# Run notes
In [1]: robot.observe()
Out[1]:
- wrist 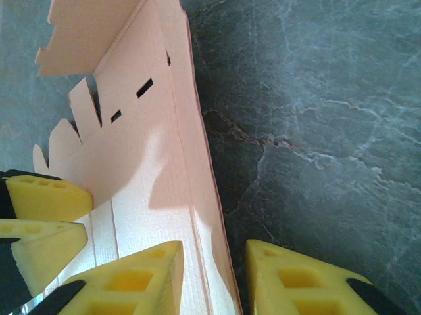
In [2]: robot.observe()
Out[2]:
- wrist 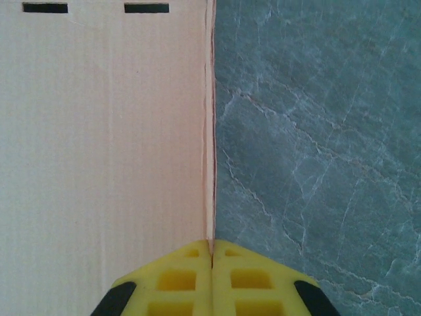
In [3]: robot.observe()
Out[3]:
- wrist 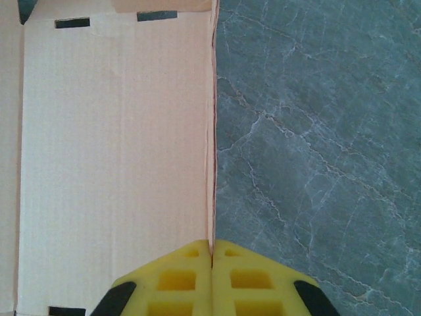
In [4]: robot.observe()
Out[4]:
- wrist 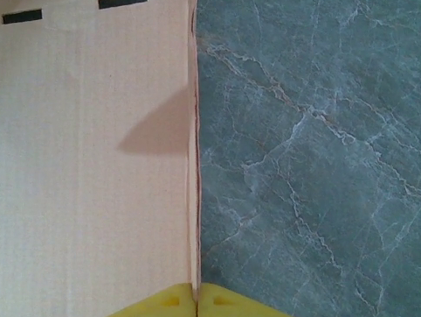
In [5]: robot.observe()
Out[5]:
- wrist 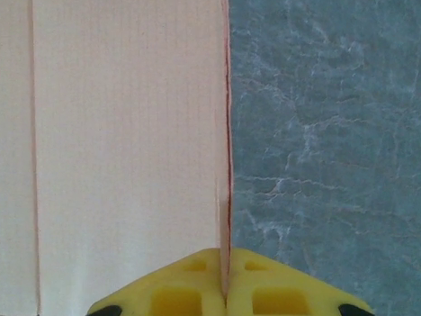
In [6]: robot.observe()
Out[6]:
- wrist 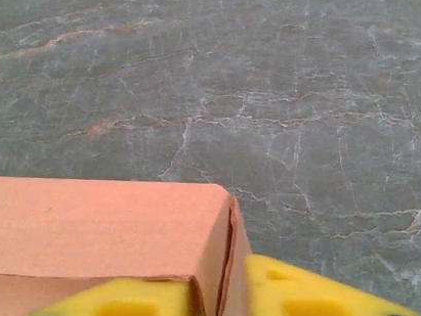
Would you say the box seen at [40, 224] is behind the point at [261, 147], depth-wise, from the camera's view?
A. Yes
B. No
B.
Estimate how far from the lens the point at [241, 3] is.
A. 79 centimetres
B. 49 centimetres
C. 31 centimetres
C.
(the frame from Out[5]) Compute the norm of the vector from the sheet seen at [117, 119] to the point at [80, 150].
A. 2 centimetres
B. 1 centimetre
A.
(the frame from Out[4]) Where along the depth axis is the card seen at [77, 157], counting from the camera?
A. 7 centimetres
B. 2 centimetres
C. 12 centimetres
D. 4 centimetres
C.
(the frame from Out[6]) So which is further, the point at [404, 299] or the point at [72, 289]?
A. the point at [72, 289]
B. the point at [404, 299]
B.
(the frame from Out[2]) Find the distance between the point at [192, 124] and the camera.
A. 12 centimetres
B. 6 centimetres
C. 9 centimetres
A.
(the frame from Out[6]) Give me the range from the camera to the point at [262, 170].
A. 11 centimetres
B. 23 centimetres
B.
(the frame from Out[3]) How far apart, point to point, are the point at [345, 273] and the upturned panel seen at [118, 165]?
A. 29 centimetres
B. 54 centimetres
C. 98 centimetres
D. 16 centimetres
D.
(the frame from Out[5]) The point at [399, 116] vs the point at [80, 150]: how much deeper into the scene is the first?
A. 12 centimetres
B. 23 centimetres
A.
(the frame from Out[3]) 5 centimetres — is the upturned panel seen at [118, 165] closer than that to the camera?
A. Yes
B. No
B.
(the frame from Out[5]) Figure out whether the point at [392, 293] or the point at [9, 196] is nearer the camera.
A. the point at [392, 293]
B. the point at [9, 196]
B.
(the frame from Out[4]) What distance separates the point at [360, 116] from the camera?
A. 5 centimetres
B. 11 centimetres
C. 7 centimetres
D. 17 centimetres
D.
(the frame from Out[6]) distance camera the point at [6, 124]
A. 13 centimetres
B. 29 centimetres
B.
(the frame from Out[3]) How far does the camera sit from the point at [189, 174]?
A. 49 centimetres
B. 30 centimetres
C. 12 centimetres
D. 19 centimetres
C.
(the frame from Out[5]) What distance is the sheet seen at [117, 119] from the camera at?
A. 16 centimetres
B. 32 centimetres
A.
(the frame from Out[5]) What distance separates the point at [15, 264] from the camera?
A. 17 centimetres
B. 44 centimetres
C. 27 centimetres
A.
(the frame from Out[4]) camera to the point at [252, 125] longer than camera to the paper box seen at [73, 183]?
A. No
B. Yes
B.
